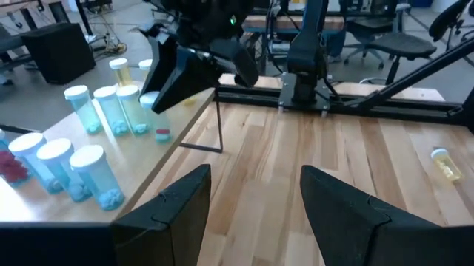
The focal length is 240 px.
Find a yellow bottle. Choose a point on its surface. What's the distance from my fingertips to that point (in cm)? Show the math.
Where the fingertips would meet: at (260, 176), depth: about 11.0 cm
Yellow bottle: at (440, 154), depth: about 44.0 cm
Ahead = object depth - fingertip depth = 44.0 - 11.0 = 33.0 cm
Right of the fingertips: about 36.4 cm
Down from the fingertips: about 1.8 cm
Total distance = sqrt(ahead^2 + right^2 + down^2) = sqrt(33.0^2 + 36.4^2 + 1.8^2) = 49.2 cm
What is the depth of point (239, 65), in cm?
25.7
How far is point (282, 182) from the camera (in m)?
0.430
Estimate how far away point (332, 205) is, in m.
0.078
